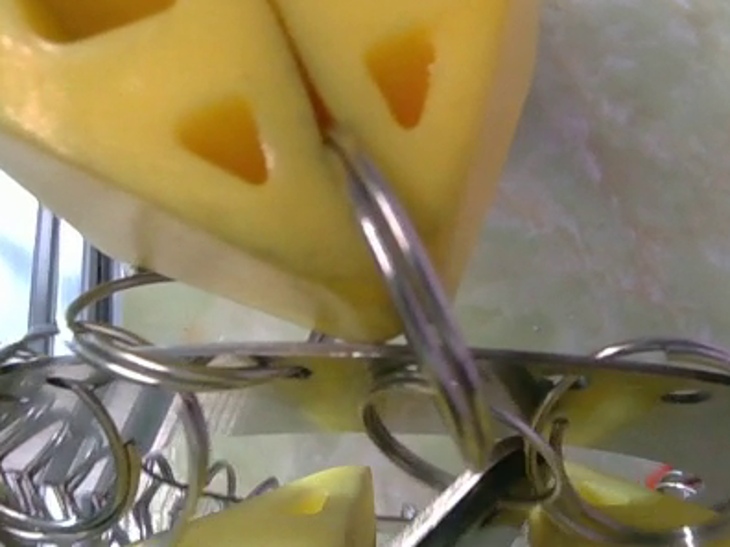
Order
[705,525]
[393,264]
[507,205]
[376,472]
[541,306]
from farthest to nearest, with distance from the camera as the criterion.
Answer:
[507,205] > [541,306] > [376,472] > [705,525] > [393,264]

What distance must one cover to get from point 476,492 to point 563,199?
22.4cm

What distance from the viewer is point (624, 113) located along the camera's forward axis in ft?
0.999

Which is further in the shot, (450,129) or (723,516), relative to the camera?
(723,516)

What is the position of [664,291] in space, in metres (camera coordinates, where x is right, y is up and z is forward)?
(0.113, -0.007, 0.263)

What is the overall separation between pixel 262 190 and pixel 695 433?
0.086 meters

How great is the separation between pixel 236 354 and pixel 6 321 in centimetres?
21.6

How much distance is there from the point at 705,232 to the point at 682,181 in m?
0.025

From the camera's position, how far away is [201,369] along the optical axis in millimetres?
92

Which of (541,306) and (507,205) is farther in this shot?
(507,205)

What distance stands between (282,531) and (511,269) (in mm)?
207

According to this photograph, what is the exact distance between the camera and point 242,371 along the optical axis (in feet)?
0.302

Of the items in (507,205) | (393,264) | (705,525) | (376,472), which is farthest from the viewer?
(507,205)

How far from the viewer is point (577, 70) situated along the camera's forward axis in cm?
31.7

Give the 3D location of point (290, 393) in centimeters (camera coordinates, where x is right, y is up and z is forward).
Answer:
(-1.0, -1.6, 10.0)

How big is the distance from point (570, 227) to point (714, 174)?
7.0 cm

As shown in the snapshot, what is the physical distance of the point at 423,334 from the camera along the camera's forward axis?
5.0cm

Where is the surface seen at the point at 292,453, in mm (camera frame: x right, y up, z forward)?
(-23, -59, 243)

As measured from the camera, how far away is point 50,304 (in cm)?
27.7

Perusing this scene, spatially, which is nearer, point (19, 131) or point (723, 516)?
point (19, 131)

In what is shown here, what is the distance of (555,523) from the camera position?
0.077 metres

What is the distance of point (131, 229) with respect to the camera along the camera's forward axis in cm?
5.4

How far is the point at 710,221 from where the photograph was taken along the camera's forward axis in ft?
0.906
